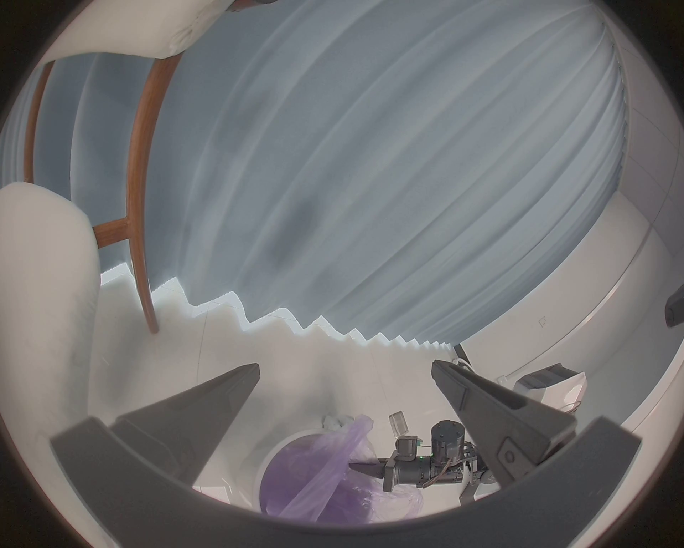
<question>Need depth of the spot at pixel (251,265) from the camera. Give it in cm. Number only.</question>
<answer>53.7</answer>
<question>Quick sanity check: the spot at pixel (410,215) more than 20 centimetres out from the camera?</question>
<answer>yes</answer>
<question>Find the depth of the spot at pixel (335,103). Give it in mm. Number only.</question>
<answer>269</answer>
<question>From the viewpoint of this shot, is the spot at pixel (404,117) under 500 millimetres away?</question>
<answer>yes</answer>
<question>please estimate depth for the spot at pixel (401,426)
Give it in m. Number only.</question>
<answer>0.714</answer>
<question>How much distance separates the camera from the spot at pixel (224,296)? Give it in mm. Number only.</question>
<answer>611</answer>
